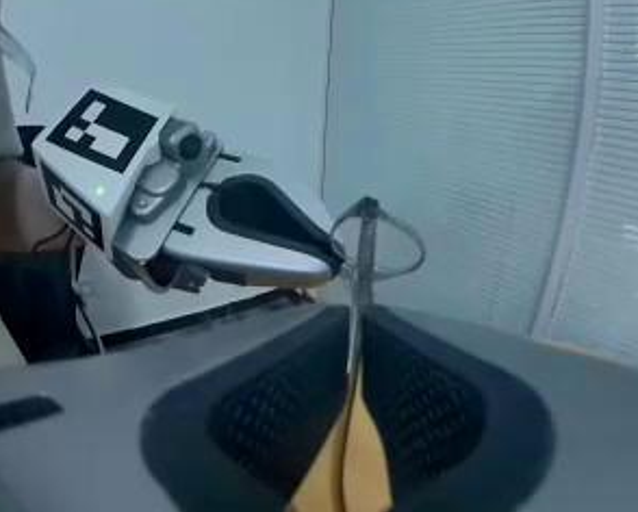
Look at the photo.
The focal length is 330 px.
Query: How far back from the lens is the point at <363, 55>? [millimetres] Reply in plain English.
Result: The range from the camera to the point at <363, 55> is 1092 mm.
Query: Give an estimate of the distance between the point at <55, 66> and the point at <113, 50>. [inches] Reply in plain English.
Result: The distance from the point at <55, 66> to the point at <113, 50> is 9.4 in.
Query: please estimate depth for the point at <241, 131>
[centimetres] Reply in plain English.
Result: From the viewpoint of this photo, the point at <241, 131> is 140.6 cm away.
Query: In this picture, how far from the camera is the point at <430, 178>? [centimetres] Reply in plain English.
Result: The range from the camera to the point at <430, 178> is 102.6 cm.
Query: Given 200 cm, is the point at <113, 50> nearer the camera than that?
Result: yep
